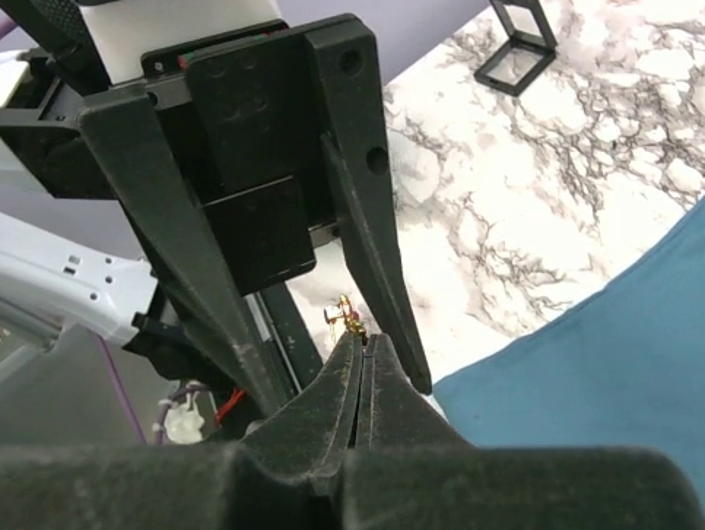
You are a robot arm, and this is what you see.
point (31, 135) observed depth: 28.6 centimetres
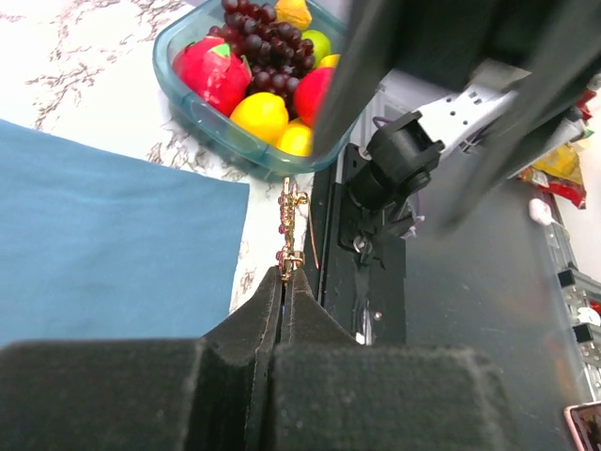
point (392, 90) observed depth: 74.4 centimetres
